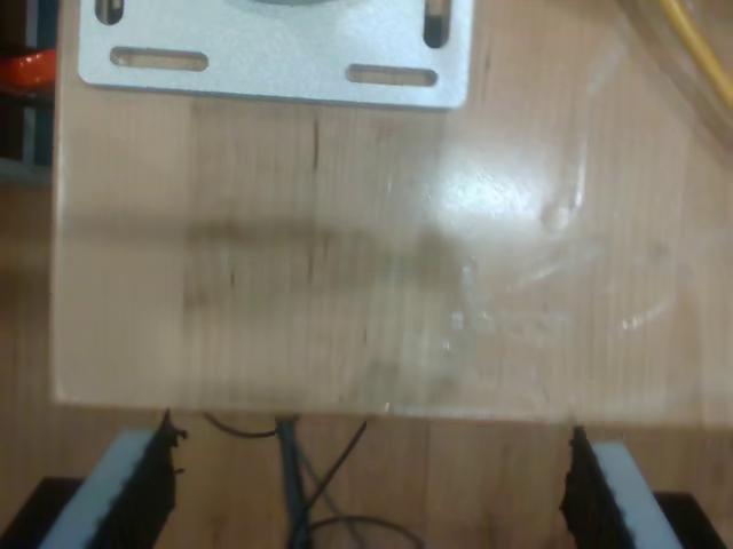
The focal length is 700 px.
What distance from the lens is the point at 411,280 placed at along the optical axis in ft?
0.839

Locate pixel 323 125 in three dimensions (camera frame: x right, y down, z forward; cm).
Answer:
(-1.8, -5.2, 24.8)

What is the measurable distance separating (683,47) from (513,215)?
0.087 m

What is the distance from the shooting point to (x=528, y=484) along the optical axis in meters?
1.008

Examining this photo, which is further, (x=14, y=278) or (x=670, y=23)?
(x=14, y=278)

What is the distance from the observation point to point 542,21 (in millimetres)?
250

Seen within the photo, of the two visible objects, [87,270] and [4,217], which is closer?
[87,270]

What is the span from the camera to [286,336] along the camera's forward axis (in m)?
0.255

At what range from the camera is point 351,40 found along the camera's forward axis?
0.790ft

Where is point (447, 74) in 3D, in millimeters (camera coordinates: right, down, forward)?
(25, -69, 245)

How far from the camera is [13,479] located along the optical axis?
0.960 metres

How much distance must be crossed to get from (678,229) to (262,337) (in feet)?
0.524

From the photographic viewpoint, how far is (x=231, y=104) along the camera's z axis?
0.244 metres

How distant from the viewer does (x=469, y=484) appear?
1004 millimetres

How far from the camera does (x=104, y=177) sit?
0.244 meters

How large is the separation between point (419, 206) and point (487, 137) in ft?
0.114

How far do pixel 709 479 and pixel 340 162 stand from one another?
0.974 metres

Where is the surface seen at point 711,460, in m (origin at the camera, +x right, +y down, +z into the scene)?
(0.485, 0.272, 1.012)

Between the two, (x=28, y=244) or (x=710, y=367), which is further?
(x=28, y=244)

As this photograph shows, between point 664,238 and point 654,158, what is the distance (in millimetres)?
30

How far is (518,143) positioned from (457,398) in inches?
3.82
